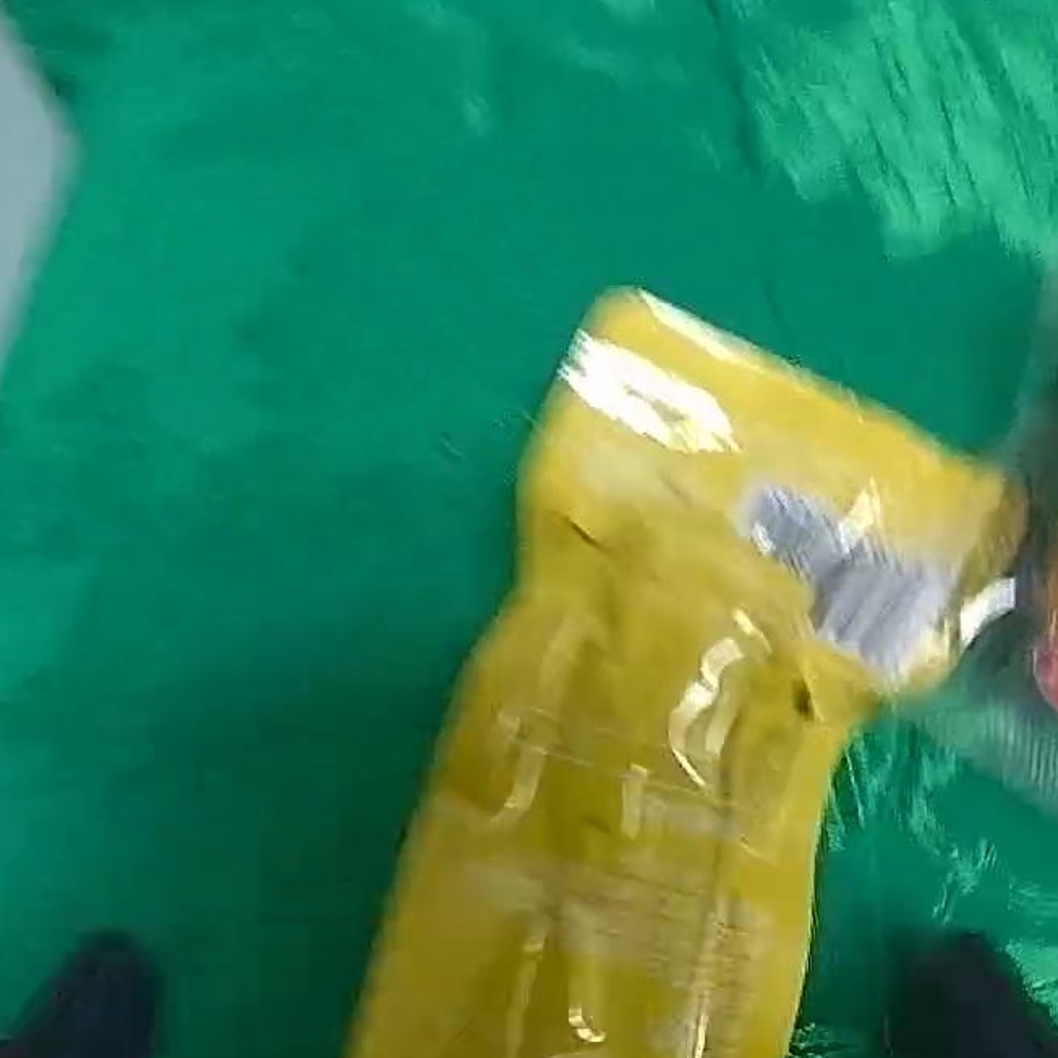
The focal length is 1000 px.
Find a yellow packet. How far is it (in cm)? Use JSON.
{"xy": [600, 849], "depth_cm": 11.1}
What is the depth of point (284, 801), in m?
0.139
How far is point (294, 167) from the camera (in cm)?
19.2
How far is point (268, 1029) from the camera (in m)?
0.127
